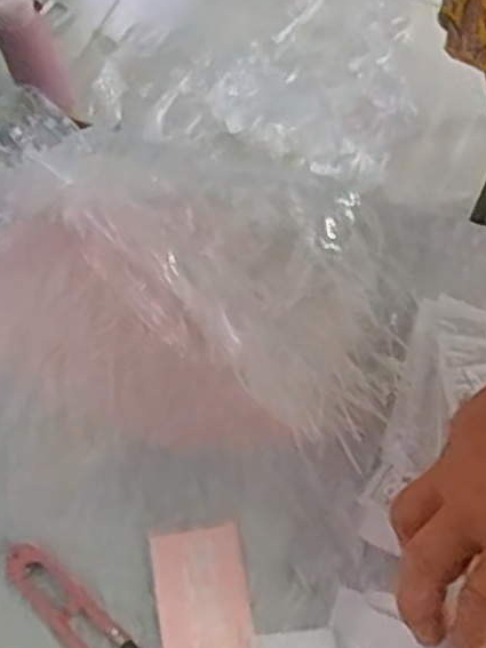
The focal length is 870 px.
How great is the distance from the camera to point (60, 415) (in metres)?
0.450

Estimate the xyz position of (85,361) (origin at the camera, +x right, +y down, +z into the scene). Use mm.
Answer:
(-83, 19, 457)

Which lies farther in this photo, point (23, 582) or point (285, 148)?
point (285, 148)

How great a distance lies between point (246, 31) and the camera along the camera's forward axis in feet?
3.919

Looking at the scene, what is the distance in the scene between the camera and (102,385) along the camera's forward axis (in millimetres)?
450

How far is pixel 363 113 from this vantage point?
1148 millimetres

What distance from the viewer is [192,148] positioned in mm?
1142

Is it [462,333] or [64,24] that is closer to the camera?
[462,333]

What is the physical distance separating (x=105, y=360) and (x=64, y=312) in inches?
1.56

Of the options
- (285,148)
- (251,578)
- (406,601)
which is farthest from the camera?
(285,148)

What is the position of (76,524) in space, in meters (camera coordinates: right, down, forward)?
(-0.083, 0.099, 0.437)

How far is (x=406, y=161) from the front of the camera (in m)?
1.126

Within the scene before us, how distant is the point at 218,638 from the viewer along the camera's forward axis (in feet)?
1.373

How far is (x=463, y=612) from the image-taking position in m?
0.360

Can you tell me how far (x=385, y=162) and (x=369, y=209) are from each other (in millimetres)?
653

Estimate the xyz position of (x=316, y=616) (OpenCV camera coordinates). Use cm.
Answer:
(3.5, 14.0, 42.4)

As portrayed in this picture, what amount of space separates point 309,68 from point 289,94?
0.050 metres

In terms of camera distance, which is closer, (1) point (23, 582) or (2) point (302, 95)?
(1) point (23, 582)

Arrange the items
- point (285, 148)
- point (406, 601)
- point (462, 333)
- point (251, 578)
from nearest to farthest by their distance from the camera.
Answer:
1. point (406, 601)
2. point (251, 578)
3. point (462, 333)
4. point (285, 148)

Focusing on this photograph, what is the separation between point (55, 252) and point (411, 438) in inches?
8.50

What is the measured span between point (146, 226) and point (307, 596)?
0.207m

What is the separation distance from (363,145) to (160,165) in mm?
268

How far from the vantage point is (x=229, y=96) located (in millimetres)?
1158
